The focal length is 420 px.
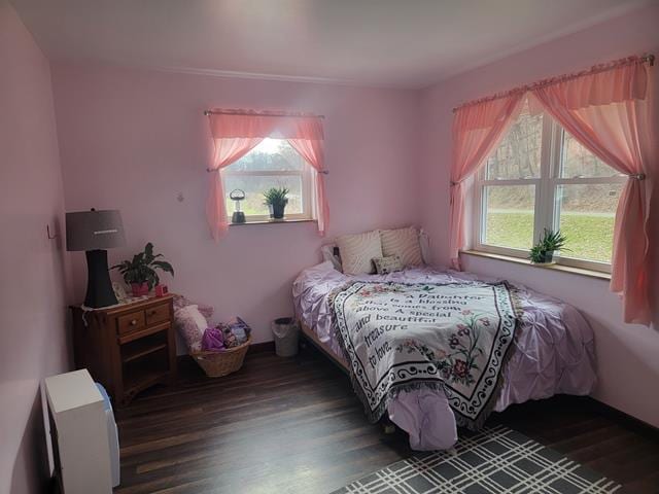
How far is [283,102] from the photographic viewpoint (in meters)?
3.60

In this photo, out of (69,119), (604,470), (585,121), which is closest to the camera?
(604,470)

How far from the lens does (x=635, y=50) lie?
2.30 meters

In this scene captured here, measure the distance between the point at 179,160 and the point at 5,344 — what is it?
2.07 metres

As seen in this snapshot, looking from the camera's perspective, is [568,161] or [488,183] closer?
[568,161]

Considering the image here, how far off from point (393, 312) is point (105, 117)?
2.54 m

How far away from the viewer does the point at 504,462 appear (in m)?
2.14

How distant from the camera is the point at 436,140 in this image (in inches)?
155

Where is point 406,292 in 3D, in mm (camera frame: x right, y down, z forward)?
(565, 337, 3055)

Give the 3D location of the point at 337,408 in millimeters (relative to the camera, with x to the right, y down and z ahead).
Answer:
(51, 1062, 2734)

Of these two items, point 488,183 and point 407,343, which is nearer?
point 407,343

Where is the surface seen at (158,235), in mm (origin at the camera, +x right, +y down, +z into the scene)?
(-1367, -94, 3309)

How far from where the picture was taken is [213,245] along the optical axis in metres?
3.49

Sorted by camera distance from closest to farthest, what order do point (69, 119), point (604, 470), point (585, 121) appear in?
point (604, 470) < point (585, 121) < point (69, 119)

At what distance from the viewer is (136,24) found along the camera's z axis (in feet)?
7.73

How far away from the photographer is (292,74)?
3.47 m

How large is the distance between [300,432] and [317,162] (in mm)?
2237

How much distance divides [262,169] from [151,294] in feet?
4.58

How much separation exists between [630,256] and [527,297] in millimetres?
674

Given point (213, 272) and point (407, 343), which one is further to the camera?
point (213, 272)

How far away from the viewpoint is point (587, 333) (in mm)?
2600

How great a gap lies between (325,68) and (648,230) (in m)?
2.46

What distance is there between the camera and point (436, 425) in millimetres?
2146
